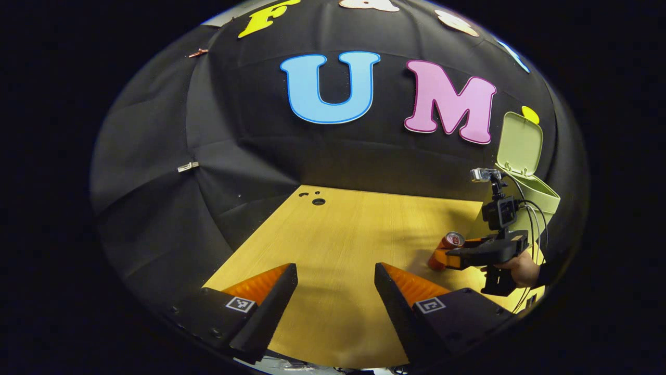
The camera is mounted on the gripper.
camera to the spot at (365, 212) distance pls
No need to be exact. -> The depth is 59 centimeters.
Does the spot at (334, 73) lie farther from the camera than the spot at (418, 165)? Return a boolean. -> false
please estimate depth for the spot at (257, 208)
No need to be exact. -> Estimated at 76 centimeters.
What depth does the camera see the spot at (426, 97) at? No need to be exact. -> 39 centimeters, roughly.
